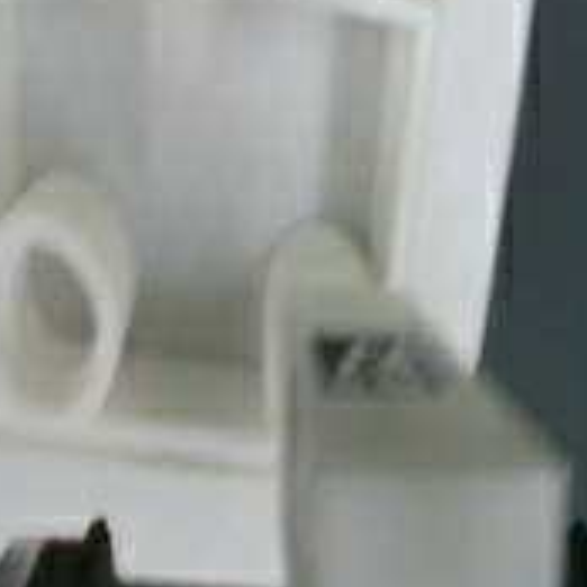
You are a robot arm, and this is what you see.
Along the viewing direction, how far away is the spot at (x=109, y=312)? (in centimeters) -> 13.1cm
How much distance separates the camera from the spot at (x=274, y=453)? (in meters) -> 0.137m
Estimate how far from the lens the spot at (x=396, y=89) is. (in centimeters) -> 13.9cm
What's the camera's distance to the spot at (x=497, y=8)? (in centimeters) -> 11.9cm
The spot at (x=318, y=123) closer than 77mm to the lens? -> no
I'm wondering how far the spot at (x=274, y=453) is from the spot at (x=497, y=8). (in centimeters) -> 8.0cm
